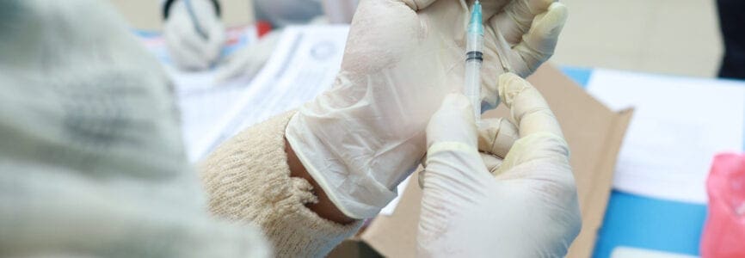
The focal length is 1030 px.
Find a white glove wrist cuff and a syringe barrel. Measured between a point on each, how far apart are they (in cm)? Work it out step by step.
White glove wrist cuff: at (336, 175), depth ≈ 74.9 cm
Syringe barrel: at (474, 71), depth ≈ 71.4 cm
Offset across the image ≈ 12.1 cm
Depth offset = 74.9 − 71.4 = 3.5 cm
Straight-line distance = √(offset across the image² + depth offset²) = √(12.1² + 3.5²) = 12.6 cm
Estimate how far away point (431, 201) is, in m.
0.658
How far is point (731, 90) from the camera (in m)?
1.093
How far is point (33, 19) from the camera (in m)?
0.457
